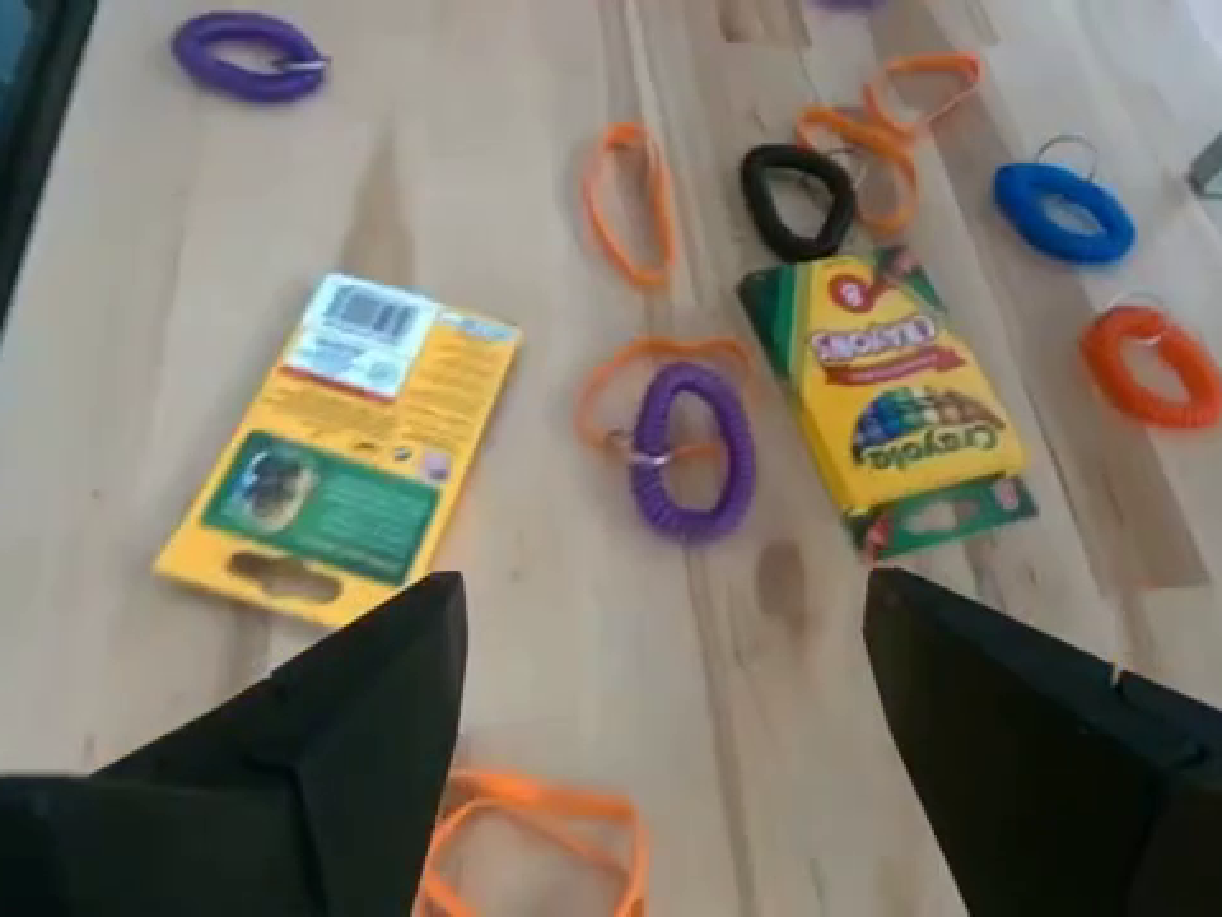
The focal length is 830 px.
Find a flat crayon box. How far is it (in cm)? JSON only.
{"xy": [347, 447], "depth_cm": 25.4}
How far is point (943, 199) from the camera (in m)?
0.350
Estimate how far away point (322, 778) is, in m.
0.062
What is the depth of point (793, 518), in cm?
27.3
